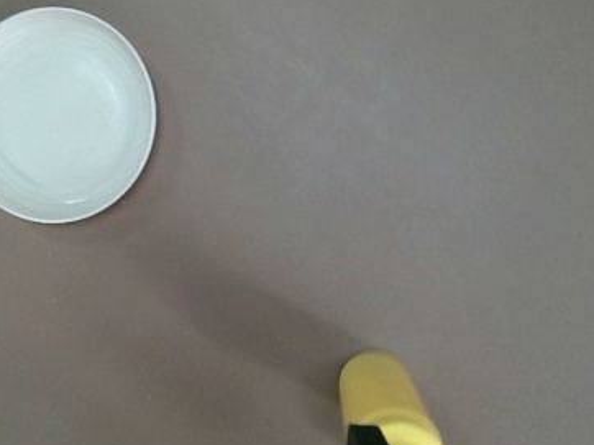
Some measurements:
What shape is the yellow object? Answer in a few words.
Roughly cylindrical
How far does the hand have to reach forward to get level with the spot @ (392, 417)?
approx. 25.0 centimeters
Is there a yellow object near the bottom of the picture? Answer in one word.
Yes
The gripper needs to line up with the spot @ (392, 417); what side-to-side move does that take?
13.8 centimeters to the right
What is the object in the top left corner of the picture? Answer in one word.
Plate
